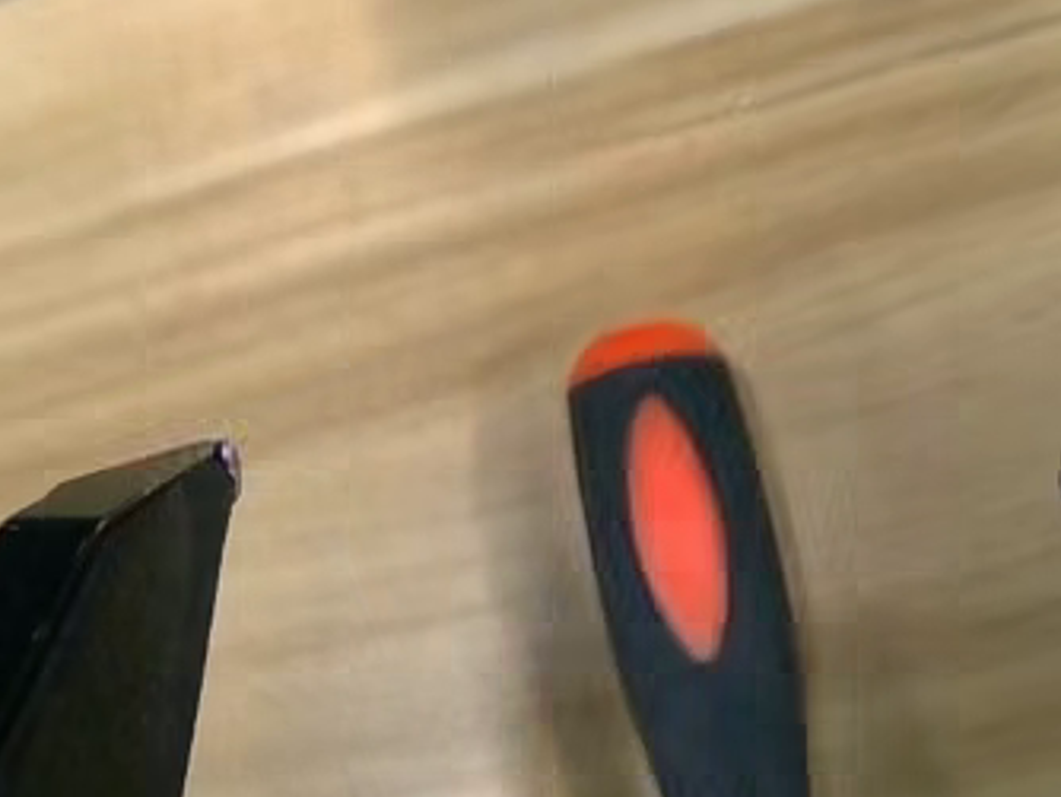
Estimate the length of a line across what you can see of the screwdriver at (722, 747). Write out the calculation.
Physical size ≈ 2.0 cm
Endpoints: (653, 761), (806, 731)
Size in pixels = √((806 − 653)² + (761 − 731)²) = 156 px
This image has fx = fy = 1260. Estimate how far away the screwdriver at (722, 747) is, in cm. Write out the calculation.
Distance = focal length × physical size ÷ size in pixels = 1260 × 2.0 ÷ 156 = 16.2 cm
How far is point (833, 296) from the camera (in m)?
0.19
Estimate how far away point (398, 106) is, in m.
0.21
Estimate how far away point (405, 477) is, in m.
0.19
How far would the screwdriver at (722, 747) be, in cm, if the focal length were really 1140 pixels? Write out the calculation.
Distance = focal length × physical size ÷ size in pixels = 1140 × 2.0 ÷ 156 = 14.6 cm
